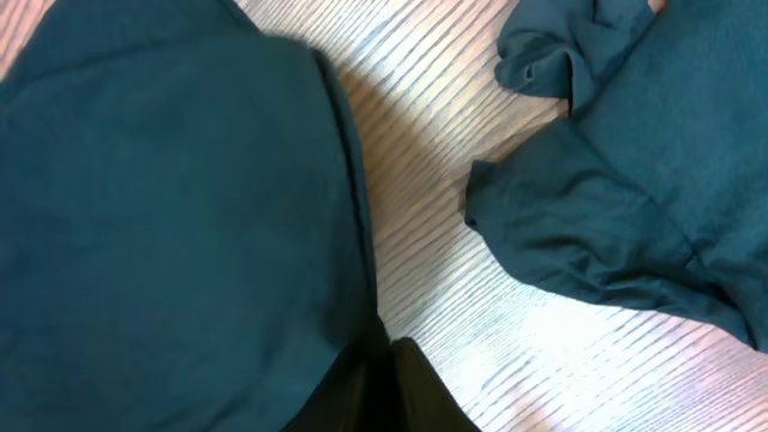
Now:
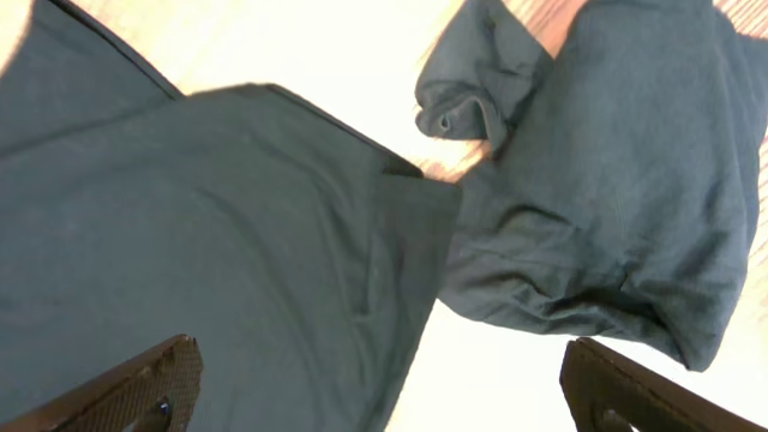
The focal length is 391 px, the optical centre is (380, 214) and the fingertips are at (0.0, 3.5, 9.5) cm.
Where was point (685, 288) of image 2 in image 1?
[763, 270]
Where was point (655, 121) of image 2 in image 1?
[765, 89]
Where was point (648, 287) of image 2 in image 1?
[720, 266]
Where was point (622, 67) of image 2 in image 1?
[739, 25]
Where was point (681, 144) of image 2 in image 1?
out of view
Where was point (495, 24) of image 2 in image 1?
out of view
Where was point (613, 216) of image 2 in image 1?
[694, 189]
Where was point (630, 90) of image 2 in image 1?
[743, 51]
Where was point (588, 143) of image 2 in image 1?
[684, 107]
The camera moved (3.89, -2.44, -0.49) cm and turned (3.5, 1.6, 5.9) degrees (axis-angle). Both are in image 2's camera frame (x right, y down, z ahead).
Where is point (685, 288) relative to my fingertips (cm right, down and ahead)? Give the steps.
Same point in image 1: (763, 270)
Lens distortion: small
With the camera's turn undone = (763, 270) rotated by (-3.5, -1.6, -5.9) degrees = (750, 254)
Parallax in x = 750 - 685 = 65 px
Pixels from centre = 750 - 380 = 370 px
Depth = (focal length * move right - pixels from centre * move ahead) / parallax = (391 * 3.89 - 370 * (-0.49)) / 65 = (1520.99 - (-181.3)) / 65 = 1702.29 / 65 = 26.2 cm
Right of the camera: about 20.7 cm
Down from the camera: about 5.1 cm
Offset = (right, down, depth) - fingertips = (20.7, 5.1, 26.2) - (0.0, 3.5, 9.5) = (20.7, 1.6, 16.7) cm
Between the fingers? no
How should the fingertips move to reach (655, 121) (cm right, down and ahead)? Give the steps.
Same point in image 1: (765, 89)
Lens distortion: small
With the camera's turn undone = (765, 89) rotated by (-3.5, -1.6, -5.9) degrees = (724, 81)
Parallax in x = 724 - 655 = 69 px
Pixels from centre = 724 - 380 = 344 px
Depth = (focal length * move right - pixels from centre * move ahead) / parallax = (391 * 3.89 - 344 * (-0.49)) / 69 = (1520.99 - (-168.56)) / 69 = 1689.55 / 69 = 24.5 cm
Right of the camera: about 17.5 cm
Down from the camera: about -5.9 cm
Offset = (right, down, depth) - fingertips = (17.5, -5.9, 24.5) - (0.0, 3.5, 9.5) = (17.5, -9.4, 15.0) cm
Between the fingers? no
